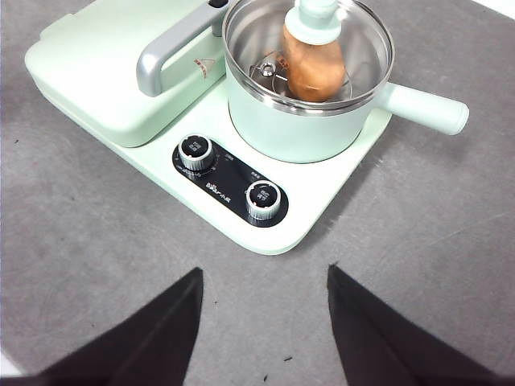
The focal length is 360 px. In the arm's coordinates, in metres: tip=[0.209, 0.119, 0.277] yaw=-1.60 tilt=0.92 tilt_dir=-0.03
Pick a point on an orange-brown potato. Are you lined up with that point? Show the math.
Orange-brown potato: pixel (315, 71)
Spot straight below the gripper: (259, 365)
Error right in the picture ≈ 0.046 m
Error up in the picture ≈ 0.230 m
Picture right, in the arm's axes = (cos(yaw), sin(yaw)) = (cos(-1.60), sin(-1.60)) = (-0.029, -1.000)
Picture up, in the arm's axes = (-sin(yaw), cos(yaw)) = (1.000, -0.029)
Move = error right × picture right + error up × picture up = 0.046 × (-0.029, -1.000) + 0.230 × (1.000, -0.029) = (0.229, -0.053) m
Target = tip + move = (0.209, 0.119) + (0.229, -0.053) = (0.438, 0.066) m
Length of the move = √(0.229² + (-0.053)²) = 0.235 m
Lined up (within 0.02 m)? 0.235 ≥ 0.02, so no
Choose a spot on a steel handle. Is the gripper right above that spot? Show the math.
Steel handle: pixel (210, 14)
Spot straight below the gripper: (259, 365)
Error right in the picture ≈ -0.057 m
Error up in the picture ≈ 0.304 m
Picture right, in the arm's axes = (cos(yaw), sin(yaw)) = (cos(-1.60), sin(-1.60)) = (-0.029, -1.000)
Picture up, in the arm's axes = (-sin(yaw), cos(yaw)) = (1.000, -0.029)
Move = error right × picture right + error up × picture up = -0.057 × (-0.029, -1.000) + 0.304 × (1.000, -0.029) = (0.306, 0.048) m
Target = tip + move = (0.209, 0.119) + (0.306, 0.048) = (0.515, 0.167) m
Length of the move = √(0.306² + 0.048²) = 0.310 m
Lined up (within 0.02 m)? 0.310 ≥ 0.02, so no
